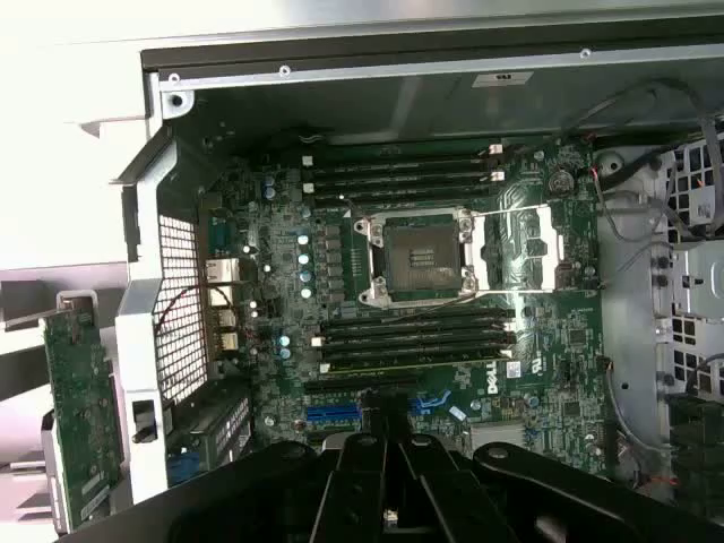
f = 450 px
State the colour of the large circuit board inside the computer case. Green
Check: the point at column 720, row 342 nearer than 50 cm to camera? yes
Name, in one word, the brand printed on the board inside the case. Dell
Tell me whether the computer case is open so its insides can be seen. Yes, it is open
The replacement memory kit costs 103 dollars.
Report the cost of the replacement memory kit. 103 dollars
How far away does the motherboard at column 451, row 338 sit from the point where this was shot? roughly 35.0 cm
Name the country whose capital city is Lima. Peru
